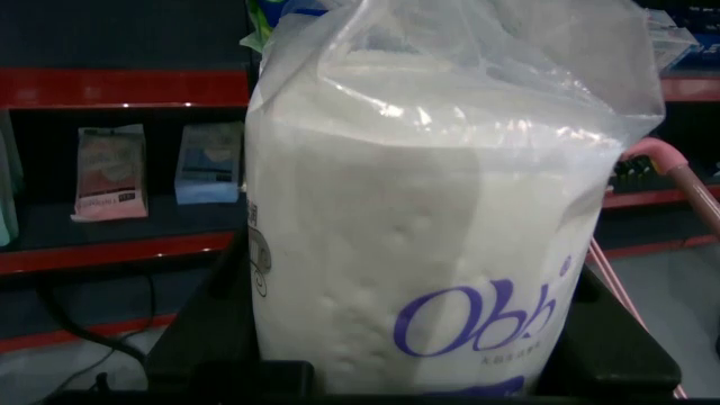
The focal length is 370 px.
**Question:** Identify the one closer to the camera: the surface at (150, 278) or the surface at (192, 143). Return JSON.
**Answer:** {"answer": "surface at (192, 143)"}

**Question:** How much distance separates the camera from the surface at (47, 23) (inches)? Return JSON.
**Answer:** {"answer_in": 15.1}

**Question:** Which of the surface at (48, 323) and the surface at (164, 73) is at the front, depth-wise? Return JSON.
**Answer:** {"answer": "surface at (164, 73)"}

